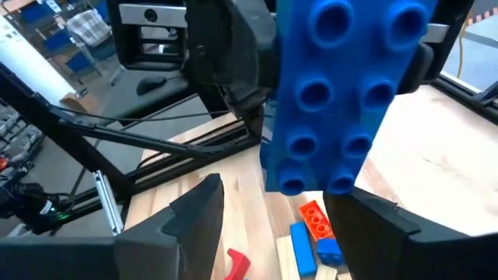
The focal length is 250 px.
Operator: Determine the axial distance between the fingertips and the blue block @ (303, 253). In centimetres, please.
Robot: 18.7 centimetres.
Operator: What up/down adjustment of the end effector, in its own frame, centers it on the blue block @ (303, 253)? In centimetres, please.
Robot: 22.0 centimetres down.
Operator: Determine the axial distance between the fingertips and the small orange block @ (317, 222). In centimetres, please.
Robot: 22.5 centimetres.
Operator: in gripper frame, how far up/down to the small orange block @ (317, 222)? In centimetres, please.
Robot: 19.5 centimetres down.
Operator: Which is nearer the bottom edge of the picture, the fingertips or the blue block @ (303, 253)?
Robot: The blue block @ (303, 253).
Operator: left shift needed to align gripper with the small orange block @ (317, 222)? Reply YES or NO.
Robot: NO.
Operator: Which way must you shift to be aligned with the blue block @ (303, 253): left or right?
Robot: Right.
